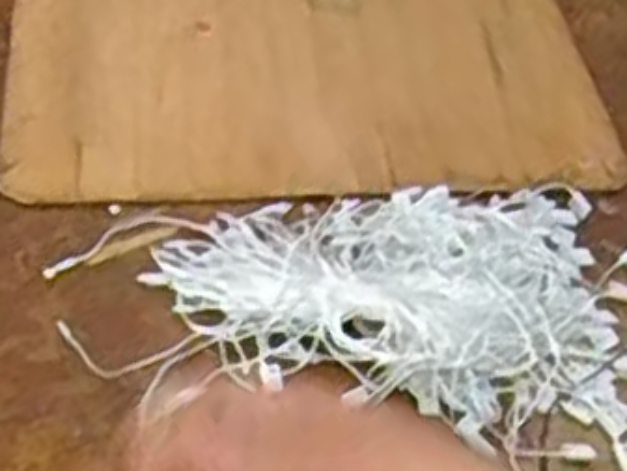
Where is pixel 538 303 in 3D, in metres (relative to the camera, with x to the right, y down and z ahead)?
(0.077, 0.023, 0.429)

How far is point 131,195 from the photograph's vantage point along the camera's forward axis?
1.530ft

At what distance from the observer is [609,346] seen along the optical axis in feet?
1.41

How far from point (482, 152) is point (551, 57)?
7.5 cm

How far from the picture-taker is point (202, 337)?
1.374 feet

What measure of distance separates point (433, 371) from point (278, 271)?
6.9 cm

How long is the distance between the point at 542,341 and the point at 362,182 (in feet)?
0.33

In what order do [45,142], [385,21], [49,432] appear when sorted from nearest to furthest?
[49,432]
[45,142]
[385,21]

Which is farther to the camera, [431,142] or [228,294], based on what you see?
[431,142]

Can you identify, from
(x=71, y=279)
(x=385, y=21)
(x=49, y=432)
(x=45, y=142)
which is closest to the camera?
(x=49, y=432)

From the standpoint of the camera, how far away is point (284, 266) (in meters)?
0.43

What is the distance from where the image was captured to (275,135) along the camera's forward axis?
0.49m

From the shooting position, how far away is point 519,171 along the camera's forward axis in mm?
492

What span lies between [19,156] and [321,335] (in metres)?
0.15

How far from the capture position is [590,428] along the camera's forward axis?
40.6cm

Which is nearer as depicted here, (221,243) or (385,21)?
(221,243)

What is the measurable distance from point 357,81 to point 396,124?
1.20 inches

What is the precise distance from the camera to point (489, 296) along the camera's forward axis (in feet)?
1.35

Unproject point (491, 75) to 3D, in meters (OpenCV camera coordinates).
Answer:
(0.077, -0.069, 0.533)

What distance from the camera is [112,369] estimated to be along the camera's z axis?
0.41 metres

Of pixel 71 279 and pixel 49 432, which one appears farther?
pixel 71 279

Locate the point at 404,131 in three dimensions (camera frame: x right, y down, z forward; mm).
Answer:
(37, -42, 502)

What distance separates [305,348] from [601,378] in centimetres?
10.0
